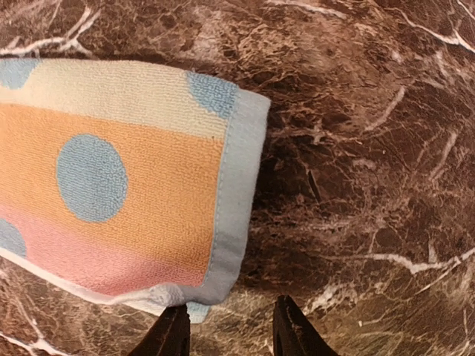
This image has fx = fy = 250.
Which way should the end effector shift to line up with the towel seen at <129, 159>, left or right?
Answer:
Left.
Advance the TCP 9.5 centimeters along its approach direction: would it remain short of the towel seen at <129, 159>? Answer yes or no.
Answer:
No.
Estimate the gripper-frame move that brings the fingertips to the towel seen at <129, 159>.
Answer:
4.7 centimeters to the left, then 4.7 centimeters up, then 4.2 centimeters forward.
